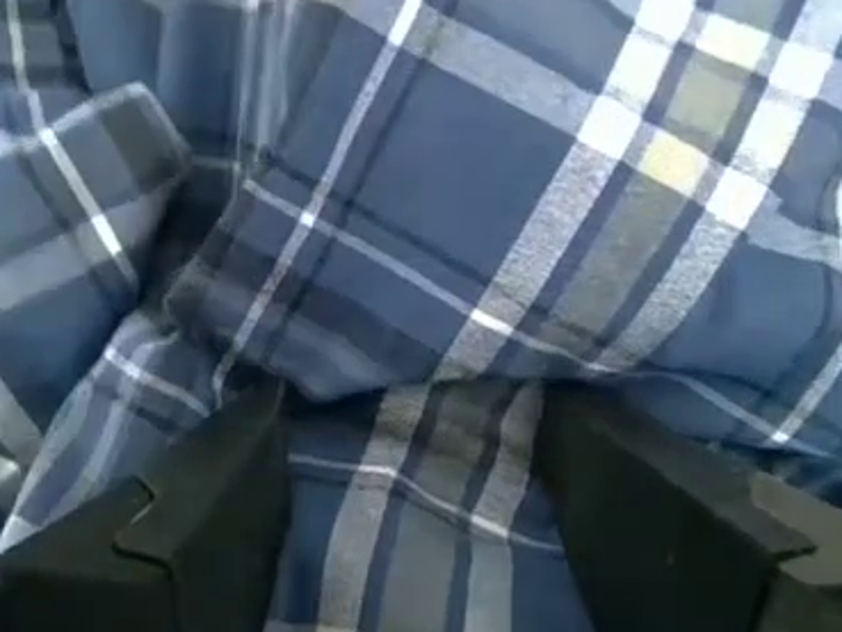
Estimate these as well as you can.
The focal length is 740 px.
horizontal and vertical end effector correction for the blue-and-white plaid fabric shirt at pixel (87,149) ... 4 centimetres to the left, 4 centimetres up
